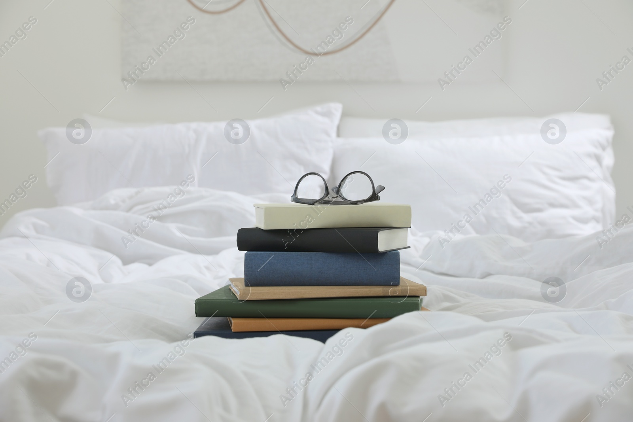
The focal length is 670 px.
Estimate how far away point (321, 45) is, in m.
2.05
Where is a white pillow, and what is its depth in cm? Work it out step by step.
Pixel: (193, 156)
Edge pixels: (46, 166), (330, 143)
Span in pixels = √((330 − 46)² + (166 − 143)²) = 285 px
Real span ≈ 75.0 cm
Depth = focal length × real span ÷ span in pixels = 670 × 75.0 ÷ 285 = 176.3 cm
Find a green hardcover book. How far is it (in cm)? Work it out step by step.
Pixel: (306, 306)
Edge pixels: (196, 306), (419, 308)
Span in pixels = √((419 − 196)² + (308 − 306)²) = 223 px
Real span ≈ 26.2 cm
Depth = focal length × real span ÷ span in pixels = 670 × 26.2 ÷ 223 = 78.7 cm
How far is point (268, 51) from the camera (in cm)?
205.5
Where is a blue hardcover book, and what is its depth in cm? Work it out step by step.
Pixel: (321, 268)
Edge pixels: (243, 268), (399, 269)
Span in pixels = √((399 − 243)² + (269 − 268)²) = 156 px
Real span ≈ 18.7 cm
Depth = focal length × real span ÷ span in pixels = 670 × 18.7 ÷ 156 = 80.3 cm
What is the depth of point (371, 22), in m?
2.04
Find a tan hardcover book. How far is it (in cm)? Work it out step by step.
Pixel: (323, 290)
Edge pixels: (232, 290), (426, 290)
Span in pixels = 426 − 232 = 194 px
Real span ≈ 22.9 cm
Depth = focal length × real span ÷ span in pixels = 670 × 22.9 ÷ 194 = 79.1 cm
